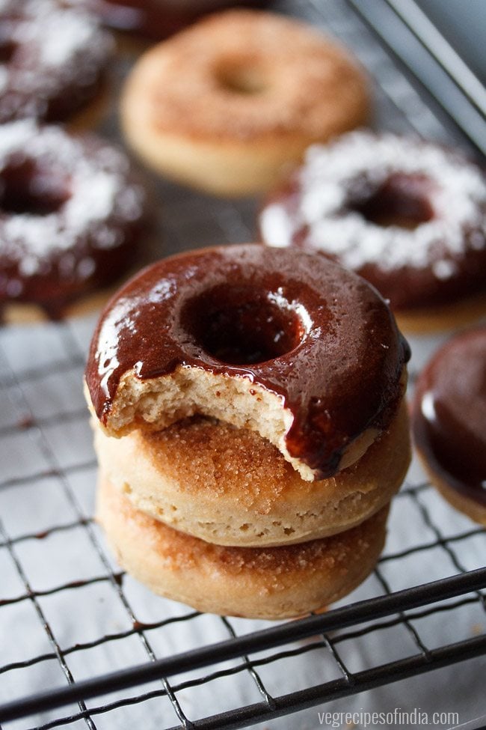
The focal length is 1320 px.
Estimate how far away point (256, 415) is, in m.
0.33
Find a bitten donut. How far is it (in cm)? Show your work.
Location: (252, 352)
Endpoints: (95, 334), (404, 372)
Apparent span = √((404 - 95)² + (372 - 334)²) = 311 px
Real span ≈ 7.8 cm
Depth = focal length · real span / apparent span = 1320 · 7.8 / 311 = 33.1 cm
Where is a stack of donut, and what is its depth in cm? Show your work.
Location: (247, 430)
Endpoints: (241, 247), (256, 615)
Apparent span = √((256 - 241)² + (615 - 247)²) = 368 px
Real span ≈ 9.3 cm
Depth = focal length · real span / apparent span = 1320 · 9.3 / 368 = 33.4 cm
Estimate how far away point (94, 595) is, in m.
0.40
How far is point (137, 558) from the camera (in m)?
0.35
